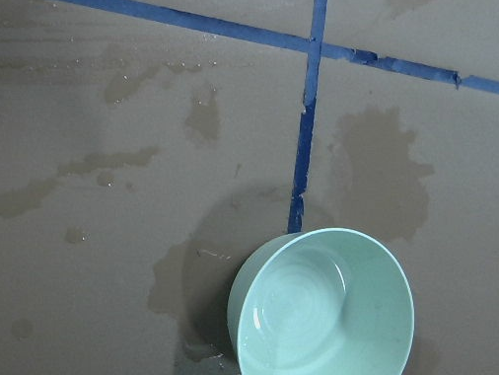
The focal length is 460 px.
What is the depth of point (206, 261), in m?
0.293
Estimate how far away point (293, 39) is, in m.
0.310
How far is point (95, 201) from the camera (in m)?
0.274
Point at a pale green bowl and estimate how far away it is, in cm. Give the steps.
Position in the image: (321, 301)
Edge pixels: (229, 301), (411, 301)
Span in the image = 411 - 229 = 182 px
Actual span: about 11.4 cm
Depth = focal length * actual span / span in the image = 460 * 11.4 / 182 = 28.8 cm
